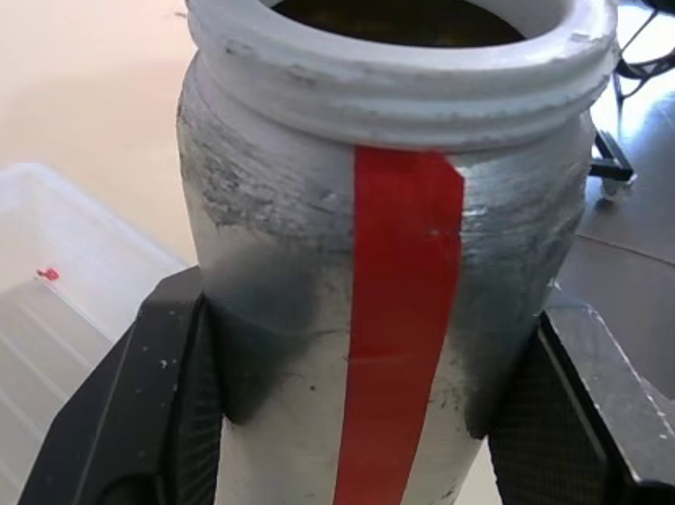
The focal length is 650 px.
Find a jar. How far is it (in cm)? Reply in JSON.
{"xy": [397, 74], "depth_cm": 5.2}
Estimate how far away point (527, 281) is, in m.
0.06
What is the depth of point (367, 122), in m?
0.06
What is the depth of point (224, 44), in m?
0.06
